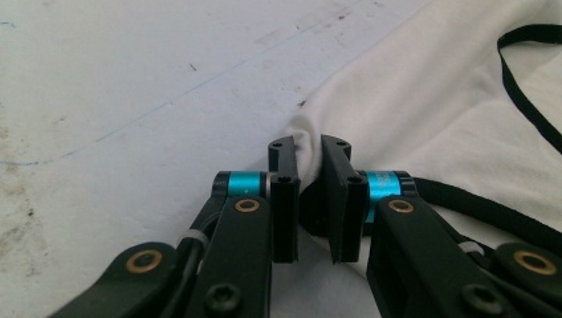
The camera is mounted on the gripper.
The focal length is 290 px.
**How far off is the spot at pixel <129, 199> from whoever took this picture? Tell me briefly.**
About 0.104 m.

**Tell me the distance from the camera to the white cloth at pixel <430, 86>. Tell me briefly.**
The depth is 0.129 m.

**What is the depth value of the spot at pixel <223, 229>? Tell me briefly.**
0.062 m, roughly.

**Give me the range from the camera to the spot at pixel <529, 49>. Tell me briefly.**
That's 0.170 m.

**what depth is the spot at pixel <85, 47> at
Tell me briefly.**
0.141 m or so.

**i need the depth for the spot at pixel <463, 109>
Tell me briefly.**
Somewhere near 0.128 m.

**Can you measure the white cloth at pixel <430, 86> to the spot at pixel <251, 58>? Tell me briefly.**
roughly 0.087 m

